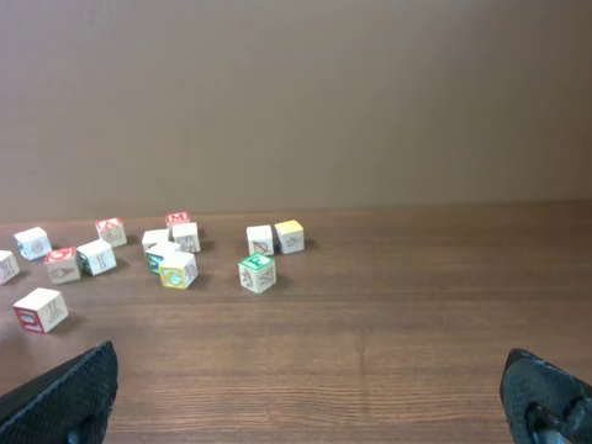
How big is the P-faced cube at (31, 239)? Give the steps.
True size ~ 3.8 cm
Opposite edges: (28, 229), (38, 257)
Apparent size = sqrt((38 - 28)**2 + (257 - 229)**2) = 30 px
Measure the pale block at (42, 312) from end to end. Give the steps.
True size ~ 4.0 cm
Opposite edges: (30, 294), (53, 327)
Apparent size = sqrt((53 - 30)**2 + (327 - 294)**2) = 40 px
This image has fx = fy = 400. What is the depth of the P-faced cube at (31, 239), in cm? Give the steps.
Depth = focal length * true size / apparent size = 400 * 3.8 / 30 = 50.7 cm
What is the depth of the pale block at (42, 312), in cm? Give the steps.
Depth = focal length * true size / apparent size = 400 * 4.0 / 40 = 40.0 cm
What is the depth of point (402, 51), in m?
0.544
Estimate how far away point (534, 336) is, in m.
0.368
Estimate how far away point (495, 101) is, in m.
0.579
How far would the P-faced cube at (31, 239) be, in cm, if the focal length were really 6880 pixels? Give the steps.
Depth = focal length * true size / apparent size = 6880 * 3.8 / 30 = 871.5 cm
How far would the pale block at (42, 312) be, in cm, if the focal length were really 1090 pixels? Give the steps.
Depth = focal length * true size / apparent size = 1090 * 4.0 / 40 = 109.0 cm
